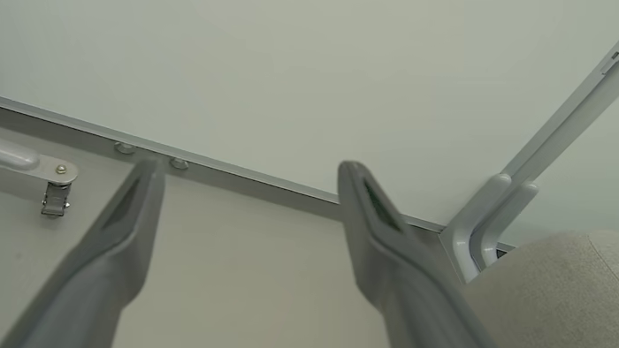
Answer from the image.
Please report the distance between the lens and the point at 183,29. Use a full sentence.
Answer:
In camera coordinates, the point at 183,29 has a depth of 62.2 cm.
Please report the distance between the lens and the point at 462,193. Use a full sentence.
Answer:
In camera coordinates, the point at 462,193 has a depth of 90.4 cm.
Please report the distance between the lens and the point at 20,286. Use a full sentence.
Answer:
In camera coordinates, the point at 20,286 has a depth of 52.1 cm.
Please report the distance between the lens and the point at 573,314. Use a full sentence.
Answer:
In camera coordinates, the point at 573,314 has a depth of 54.3 cm.
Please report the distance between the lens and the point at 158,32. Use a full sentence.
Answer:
In camera coordinates, the point at 158,32 has a depth of 61.9 cm.
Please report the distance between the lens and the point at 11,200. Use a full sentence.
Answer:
In camera coordinates, the point at 11,200 has a depth of 60.9 cm.
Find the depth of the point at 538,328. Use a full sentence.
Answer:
The distance between the lens and the point at 538,328 is 56.8 cm.
